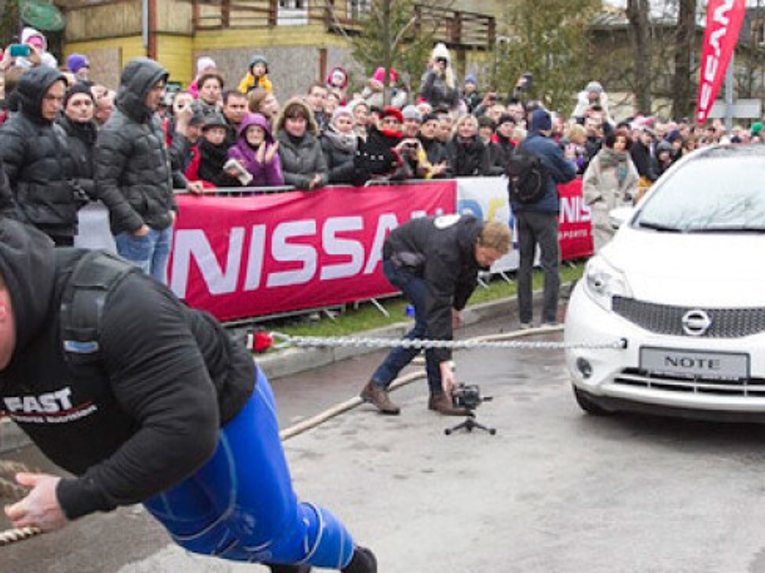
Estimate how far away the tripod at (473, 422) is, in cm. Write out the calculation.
Opposite edges: (443, 430), (496, 430)
Physical size ≈ 31.6 cm
Size in pixels = 496 - 443 = 53 px
Focal length ≈ 1130 px
Distance = focal length × physical size / size in pixels = 1130 × 31.6 / 53 = 673.7 cm
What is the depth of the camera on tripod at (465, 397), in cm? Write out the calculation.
Opposite edges: (452, 397), (483, 397)
Physical size ≈ 18.3 cm
Size in pixels = 483 - 452 = 31 px
Distance = focal length × physical size / size in pixels = 1130 × 18.3 / 31 = 667.1 cm
